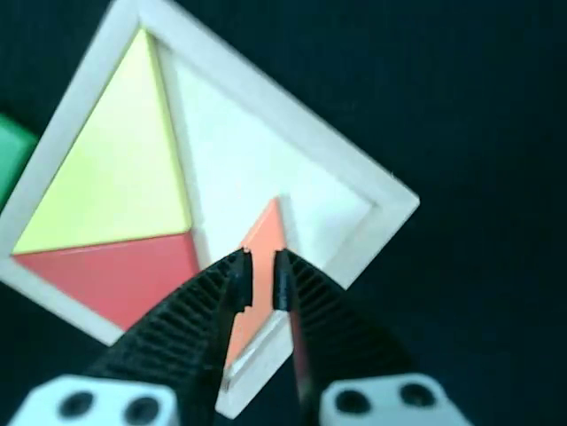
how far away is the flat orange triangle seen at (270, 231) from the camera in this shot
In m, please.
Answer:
Approximately 0.157 m.
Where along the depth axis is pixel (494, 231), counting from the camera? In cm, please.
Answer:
Approximately 16.0 cm.
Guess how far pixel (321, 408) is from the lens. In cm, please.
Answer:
Approximately 7.3 cm.
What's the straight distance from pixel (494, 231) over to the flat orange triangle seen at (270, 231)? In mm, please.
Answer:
Approximately 89 mm.
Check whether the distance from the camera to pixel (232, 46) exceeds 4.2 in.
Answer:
Yes.
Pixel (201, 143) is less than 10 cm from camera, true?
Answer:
No.
